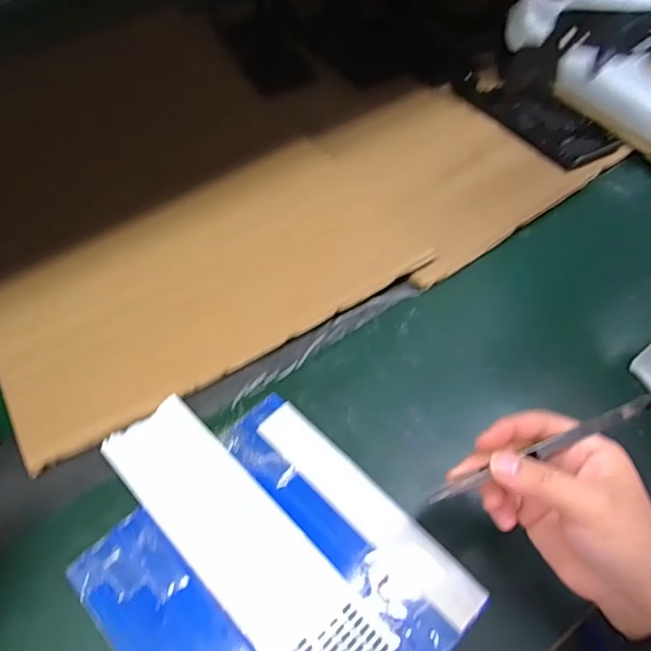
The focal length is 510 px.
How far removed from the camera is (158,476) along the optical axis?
0.35m

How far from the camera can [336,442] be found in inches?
14.77

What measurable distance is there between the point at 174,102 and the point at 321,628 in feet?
1.81

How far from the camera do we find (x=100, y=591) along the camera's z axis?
306mm

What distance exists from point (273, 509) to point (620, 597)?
8.03 inches

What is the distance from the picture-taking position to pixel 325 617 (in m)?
0.30

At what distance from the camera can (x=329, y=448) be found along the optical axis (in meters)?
0.37

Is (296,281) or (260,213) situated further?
(260,213)

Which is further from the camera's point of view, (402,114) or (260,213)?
(402,114)

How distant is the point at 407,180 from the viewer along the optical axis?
54.1cm

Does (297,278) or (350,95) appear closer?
(297,278)

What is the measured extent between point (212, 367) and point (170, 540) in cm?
13.6

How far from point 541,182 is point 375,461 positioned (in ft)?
1.16

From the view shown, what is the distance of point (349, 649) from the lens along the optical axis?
0.29 meters

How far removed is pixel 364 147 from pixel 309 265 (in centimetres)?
19.1

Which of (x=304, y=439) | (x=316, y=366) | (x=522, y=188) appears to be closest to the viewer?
(x=304, y=439)

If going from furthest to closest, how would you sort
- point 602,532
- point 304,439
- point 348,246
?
1. point 348,246
2. point 304,439
3. point 602,532

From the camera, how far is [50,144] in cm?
53.8

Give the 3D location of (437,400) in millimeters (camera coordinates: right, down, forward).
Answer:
(88, 61, 408)

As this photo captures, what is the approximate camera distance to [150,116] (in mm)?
583

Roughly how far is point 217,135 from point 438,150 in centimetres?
25.0

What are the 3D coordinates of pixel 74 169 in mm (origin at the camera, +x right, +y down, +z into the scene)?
(-273, -166, 551)

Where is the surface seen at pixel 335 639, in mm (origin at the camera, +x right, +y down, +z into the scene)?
(6, 191, 294)
